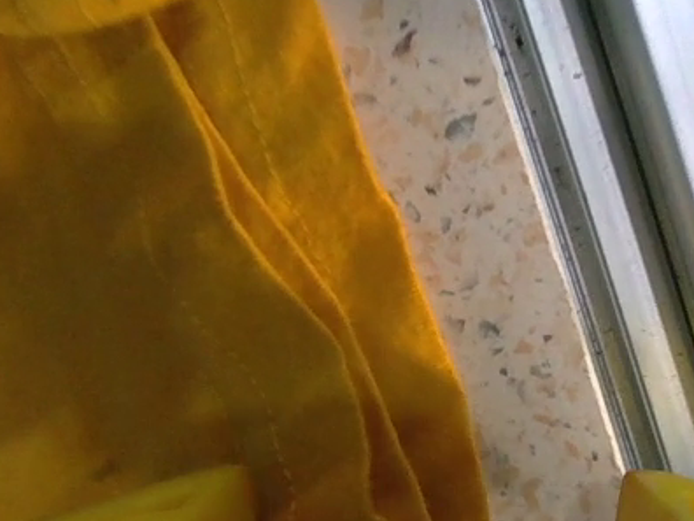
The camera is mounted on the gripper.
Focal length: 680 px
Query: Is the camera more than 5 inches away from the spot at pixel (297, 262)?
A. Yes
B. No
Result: B
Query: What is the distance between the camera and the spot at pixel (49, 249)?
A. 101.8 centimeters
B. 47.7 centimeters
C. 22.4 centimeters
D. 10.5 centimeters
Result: D
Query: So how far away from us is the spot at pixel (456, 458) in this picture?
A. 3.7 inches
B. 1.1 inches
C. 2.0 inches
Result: A
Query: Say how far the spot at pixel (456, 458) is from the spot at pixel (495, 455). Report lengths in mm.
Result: 9 millimeters
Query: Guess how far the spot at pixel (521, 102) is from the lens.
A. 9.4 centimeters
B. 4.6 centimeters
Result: A
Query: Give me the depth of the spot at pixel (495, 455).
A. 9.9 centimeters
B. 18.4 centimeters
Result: A
